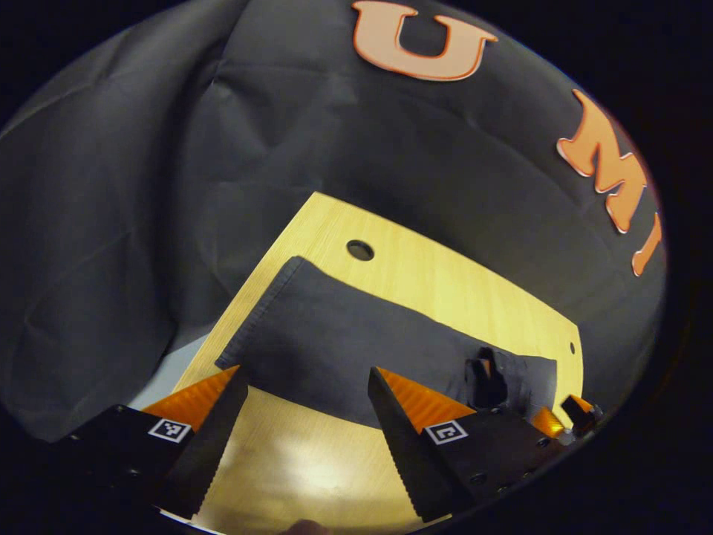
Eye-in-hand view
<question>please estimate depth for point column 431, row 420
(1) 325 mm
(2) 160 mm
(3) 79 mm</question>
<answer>3</answer>
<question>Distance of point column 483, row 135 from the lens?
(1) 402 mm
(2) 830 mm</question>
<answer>1</answer>
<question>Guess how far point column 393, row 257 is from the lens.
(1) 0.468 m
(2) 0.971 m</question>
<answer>1</answer>
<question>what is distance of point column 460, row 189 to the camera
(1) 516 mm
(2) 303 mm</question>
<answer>1</answer>
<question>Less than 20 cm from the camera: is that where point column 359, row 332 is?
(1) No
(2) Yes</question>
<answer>1</answer>
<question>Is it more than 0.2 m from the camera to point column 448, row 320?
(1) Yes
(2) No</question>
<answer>1</answer>
